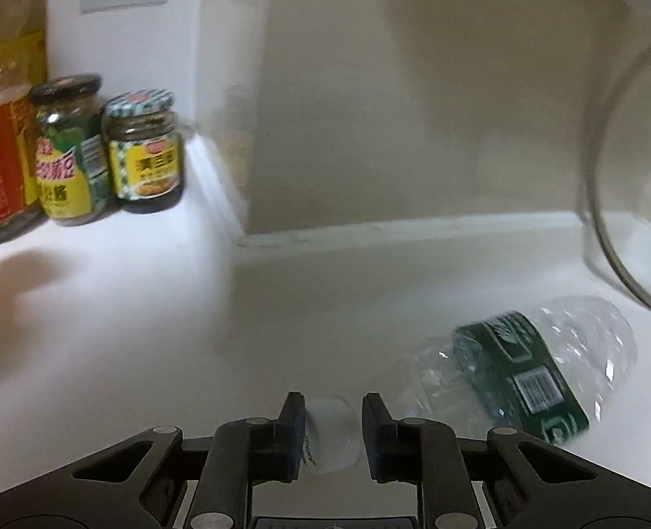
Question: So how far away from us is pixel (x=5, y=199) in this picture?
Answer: 27.7 cm

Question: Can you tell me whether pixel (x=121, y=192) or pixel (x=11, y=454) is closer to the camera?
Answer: pixel (x=11, y=454)

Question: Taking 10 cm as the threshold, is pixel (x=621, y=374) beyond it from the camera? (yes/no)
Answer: yes

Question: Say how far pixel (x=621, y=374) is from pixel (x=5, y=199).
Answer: 52.6 cm

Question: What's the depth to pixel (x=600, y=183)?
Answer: 32.8 cm

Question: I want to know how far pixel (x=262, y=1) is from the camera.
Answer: 15.6 cm

